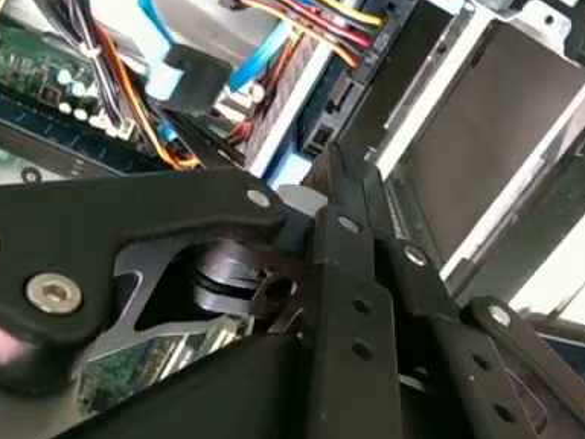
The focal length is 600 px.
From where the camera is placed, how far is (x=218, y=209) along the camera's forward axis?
0.344 feet

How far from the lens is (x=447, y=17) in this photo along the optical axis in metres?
0.195

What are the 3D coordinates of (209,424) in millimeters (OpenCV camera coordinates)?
(-10, 24, 70)

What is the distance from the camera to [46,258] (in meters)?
0.077

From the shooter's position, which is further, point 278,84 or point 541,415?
point 278,84

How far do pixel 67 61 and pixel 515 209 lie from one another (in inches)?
10.00

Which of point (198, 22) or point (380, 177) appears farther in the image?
point (198, 22)

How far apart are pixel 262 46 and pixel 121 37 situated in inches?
3.94

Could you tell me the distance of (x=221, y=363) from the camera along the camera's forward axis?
3.12 inches

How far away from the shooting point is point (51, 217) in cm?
8.3

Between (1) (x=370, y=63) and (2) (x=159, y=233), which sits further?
(1) (x=370, y=63)

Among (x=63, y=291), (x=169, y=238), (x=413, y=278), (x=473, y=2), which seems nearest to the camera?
(x=63, y=291)

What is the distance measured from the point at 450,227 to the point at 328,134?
9.8cm

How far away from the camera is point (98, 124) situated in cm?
34.2

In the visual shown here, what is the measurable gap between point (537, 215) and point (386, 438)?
0.155 metres

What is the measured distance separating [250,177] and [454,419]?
61mm

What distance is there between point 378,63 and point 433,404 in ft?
0.430

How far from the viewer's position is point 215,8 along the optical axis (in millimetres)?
341

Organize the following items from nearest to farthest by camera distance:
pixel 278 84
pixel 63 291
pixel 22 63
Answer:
pixel 63 291, pixel 278 84, pixel 22 63

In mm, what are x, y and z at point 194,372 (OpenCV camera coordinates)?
(-12, 19, 76)

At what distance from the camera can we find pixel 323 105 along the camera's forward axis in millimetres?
211

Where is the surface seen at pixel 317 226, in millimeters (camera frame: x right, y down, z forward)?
(5, 1, 120)

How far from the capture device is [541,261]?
0.214m
